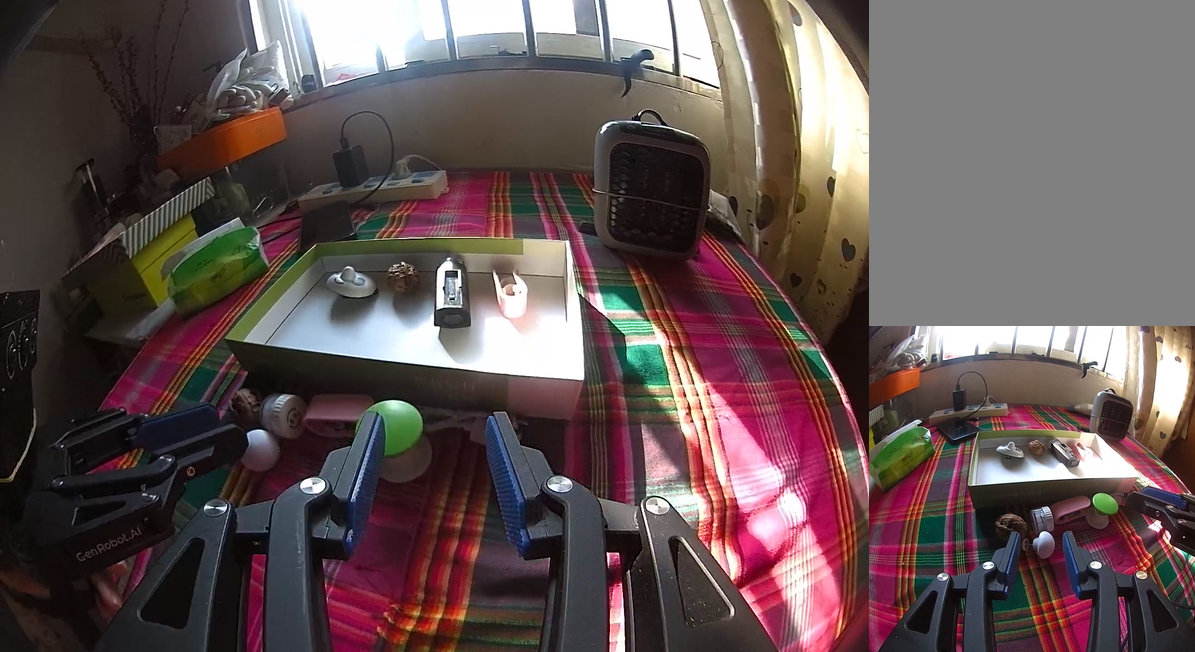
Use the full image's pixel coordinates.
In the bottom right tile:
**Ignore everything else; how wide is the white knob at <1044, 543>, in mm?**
Close to 21mm.

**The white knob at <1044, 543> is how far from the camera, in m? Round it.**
Maybe 0.13m.

